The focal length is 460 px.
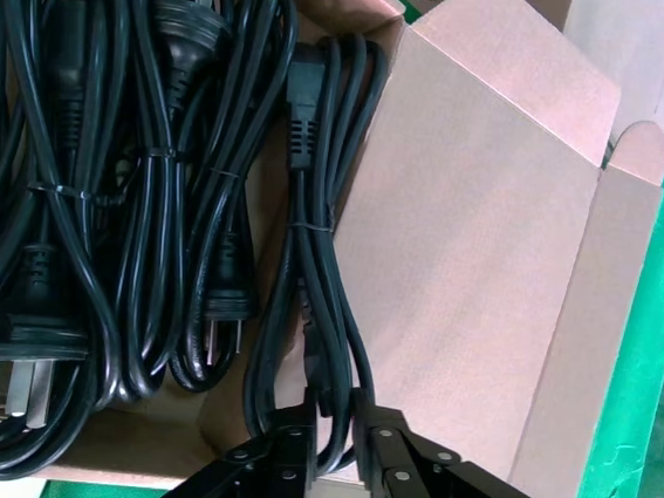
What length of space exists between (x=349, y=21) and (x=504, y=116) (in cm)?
10.1

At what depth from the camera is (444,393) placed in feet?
0.821

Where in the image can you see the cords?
(87, 191)

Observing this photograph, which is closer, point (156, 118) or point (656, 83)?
point (156, 118)

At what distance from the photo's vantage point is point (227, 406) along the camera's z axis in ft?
0.739

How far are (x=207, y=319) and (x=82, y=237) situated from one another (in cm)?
5.9

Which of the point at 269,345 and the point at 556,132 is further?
the point at 556,132

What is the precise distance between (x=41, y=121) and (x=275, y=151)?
10.9 centimetres

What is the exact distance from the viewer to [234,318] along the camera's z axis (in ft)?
0.655

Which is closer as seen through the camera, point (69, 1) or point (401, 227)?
point (69, 1)

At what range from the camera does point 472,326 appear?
256mm

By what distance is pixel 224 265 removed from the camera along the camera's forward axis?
0.204 metres

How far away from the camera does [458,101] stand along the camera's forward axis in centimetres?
24.4

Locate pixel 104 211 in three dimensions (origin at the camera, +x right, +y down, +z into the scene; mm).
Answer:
(-88, -15, 175)

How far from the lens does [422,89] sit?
0.765 feet

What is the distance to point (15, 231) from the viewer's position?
0.495 ft

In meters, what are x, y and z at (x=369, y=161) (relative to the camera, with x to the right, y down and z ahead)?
(0.018, -0.042, 0.221)

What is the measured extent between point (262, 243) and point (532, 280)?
6.30 inches
